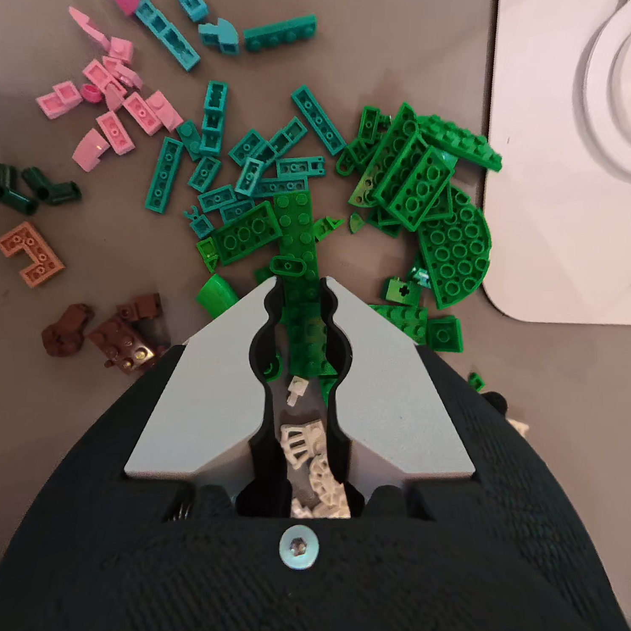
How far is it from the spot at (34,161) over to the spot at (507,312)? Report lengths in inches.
9.1 in.
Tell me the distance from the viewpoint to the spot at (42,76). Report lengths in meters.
0.141 m.
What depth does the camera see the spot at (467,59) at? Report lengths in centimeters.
16.2 cm.
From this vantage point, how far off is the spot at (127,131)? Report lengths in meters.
0.147 m.
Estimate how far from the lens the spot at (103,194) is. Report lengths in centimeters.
14.9 cm.
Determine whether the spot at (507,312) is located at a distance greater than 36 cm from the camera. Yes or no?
No.
